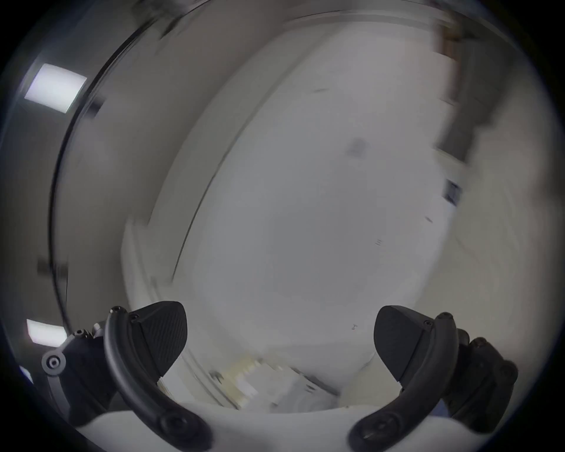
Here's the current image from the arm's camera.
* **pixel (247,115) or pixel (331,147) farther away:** pixel (247,115)
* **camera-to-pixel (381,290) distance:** 3.3 ft
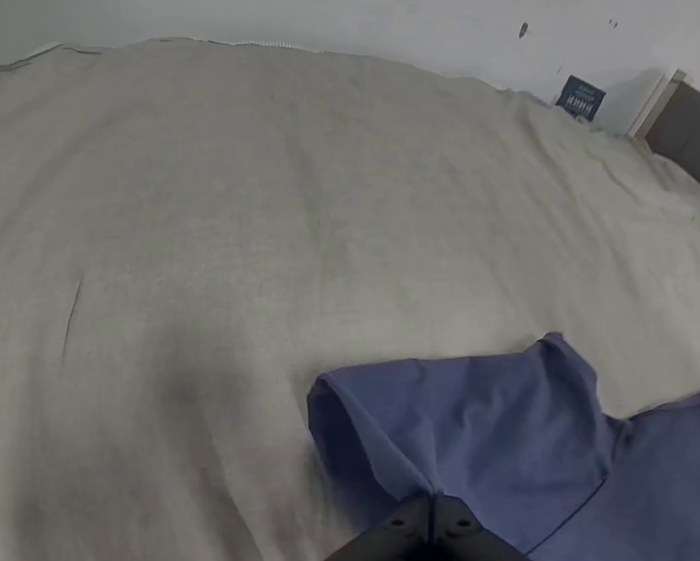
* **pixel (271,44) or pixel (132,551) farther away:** pixel (271,44)
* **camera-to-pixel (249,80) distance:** 1.5 ft
